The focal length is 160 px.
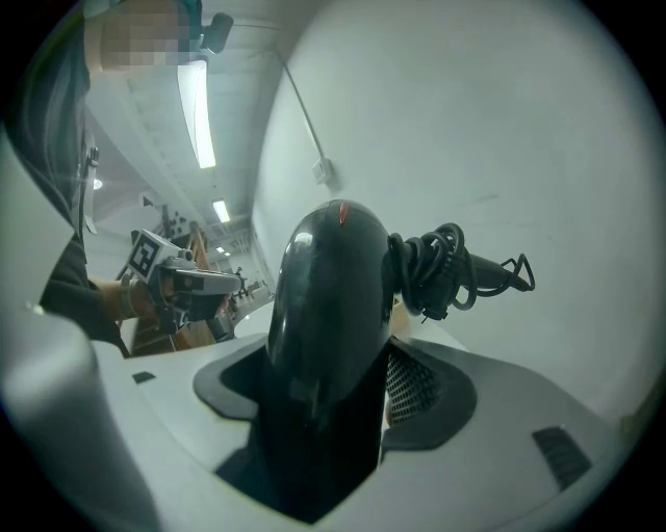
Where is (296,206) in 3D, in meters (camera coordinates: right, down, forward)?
(-0.260, -0.394, 1.063)

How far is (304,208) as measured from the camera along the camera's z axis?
96.7cm

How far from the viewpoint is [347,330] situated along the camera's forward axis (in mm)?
77

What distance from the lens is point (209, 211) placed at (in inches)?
105.44

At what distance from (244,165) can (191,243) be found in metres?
1.607

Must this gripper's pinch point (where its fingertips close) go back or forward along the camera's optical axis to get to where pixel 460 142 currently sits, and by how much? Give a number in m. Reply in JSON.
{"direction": "forward", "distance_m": 0.126}

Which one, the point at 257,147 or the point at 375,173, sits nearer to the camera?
the point at 375,173

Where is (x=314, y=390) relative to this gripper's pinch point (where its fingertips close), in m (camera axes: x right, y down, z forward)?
(-0.002, 0.015, -0.038)

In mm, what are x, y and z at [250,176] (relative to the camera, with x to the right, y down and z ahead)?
(-1334, -1387, 2184)

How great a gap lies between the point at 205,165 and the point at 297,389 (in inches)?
80.80

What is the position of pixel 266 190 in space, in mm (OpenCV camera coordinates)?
(-737, -797, 1594)

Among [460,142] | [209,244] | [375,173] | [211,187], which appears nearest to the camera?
[460,142]

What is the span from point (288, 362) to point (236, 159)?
2592 millimetres

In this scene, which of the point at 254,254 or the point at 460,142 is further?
the point at 254,254

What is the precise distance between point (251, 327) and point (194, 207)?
2997mm

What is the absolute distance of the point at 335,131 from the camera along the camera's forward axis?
513mm

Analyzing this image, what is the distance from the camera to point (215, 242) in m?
3.361

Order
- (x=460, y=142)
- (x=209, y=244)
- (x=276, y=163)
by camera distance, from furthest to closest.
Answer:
1. (x=209, y=244)
2. (x=276, y=163)
3. (x=460, y=142)

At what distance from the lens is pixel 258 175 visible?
173.0 cm

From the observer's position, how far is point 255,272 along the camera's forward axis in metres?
3.909

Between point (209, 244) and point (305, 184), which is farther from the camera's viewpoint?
point (209, 244)

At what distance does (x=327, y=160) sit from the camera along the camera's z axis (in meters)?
0.605

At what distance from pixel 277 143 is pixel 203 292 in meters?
1.261

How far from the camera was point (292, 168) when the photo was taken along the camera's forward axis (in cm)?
92.0

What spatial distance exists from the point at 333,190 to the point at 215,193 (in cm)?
278.3

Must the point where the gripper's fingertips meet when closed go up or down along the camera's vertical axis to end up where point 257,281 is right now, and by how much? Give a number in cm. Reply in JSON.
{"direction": "down", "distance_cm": 47.4}

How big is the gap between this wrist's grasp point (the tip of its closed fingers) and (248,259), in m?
4.282
